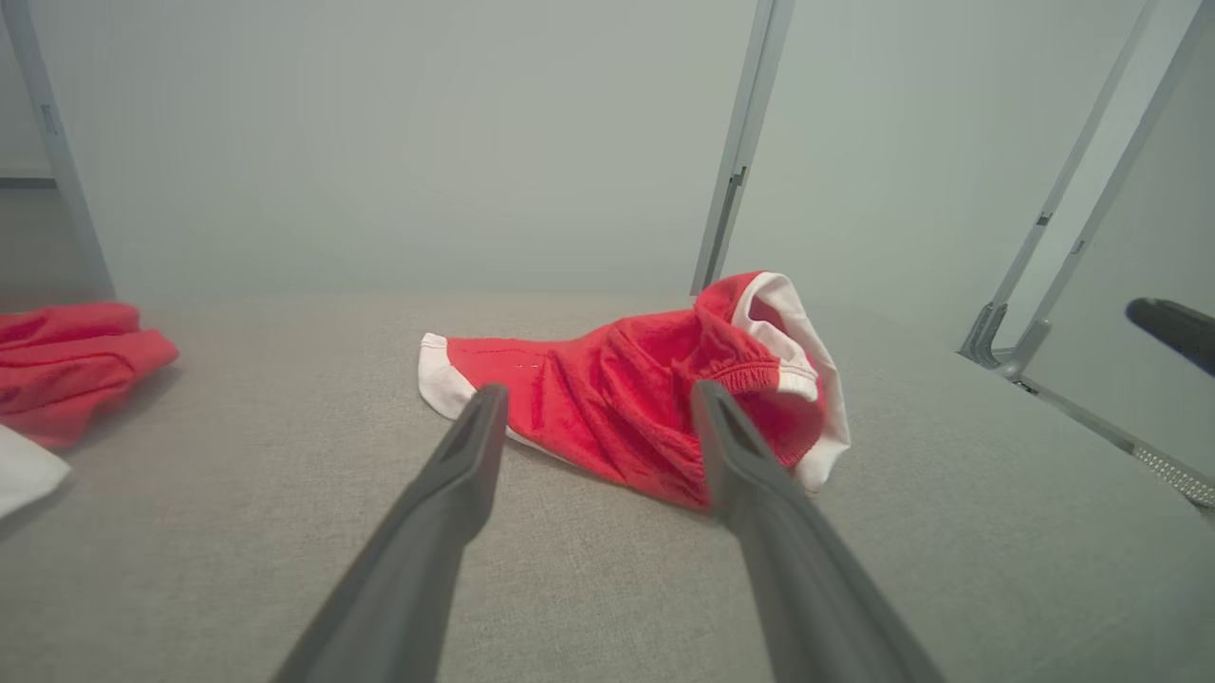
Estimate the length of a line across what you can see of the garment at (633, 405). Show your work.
Actual size ≈ 11.8 cm
Opposite edges: (617, 319), (651, 497)
Apparent size = √((651 - 617)² + (497 - 319)²) = 181 px
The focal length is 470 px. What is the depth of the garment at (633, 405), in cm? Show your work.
Distance = focal length · actual size / apparent size = 470 · 11.8 / 181 = 30.6 cm
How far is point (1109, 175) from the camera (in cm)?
110.2
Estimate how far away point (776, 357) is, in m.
0.248
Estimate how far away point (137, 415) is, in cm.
26.8
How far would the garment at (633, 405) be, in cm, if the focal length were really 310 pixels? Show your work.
Distance = focal length · actual size / apparent size = 310 · 11.8 / 181 = 20.2 cm
